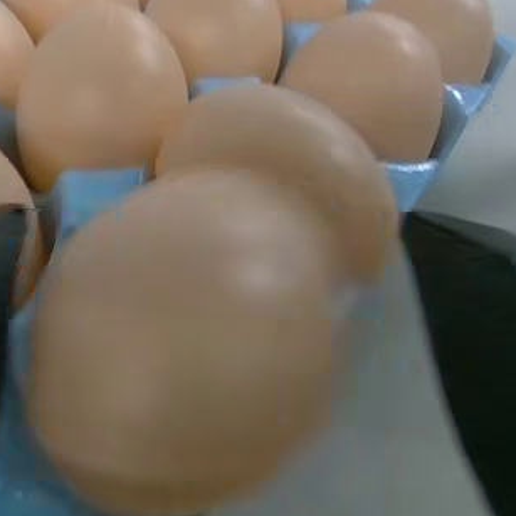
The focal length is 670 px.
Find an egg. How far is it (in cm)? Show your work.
Location: (105, 93)
Edges: (18, 110), (181, 70)
Size in the image = sqrt((181 - 18)^2 + (110 - 70)^2) = 168 px
Physical size ≈ 4.0 cm
Depth = focal length * physical size / size in the image = 670 * 4.0 / 168 = 16.0 cm
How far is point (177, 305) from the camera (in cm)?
8.0
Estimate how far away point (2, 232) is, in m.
0.09
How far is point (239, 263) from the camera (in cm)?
8.3
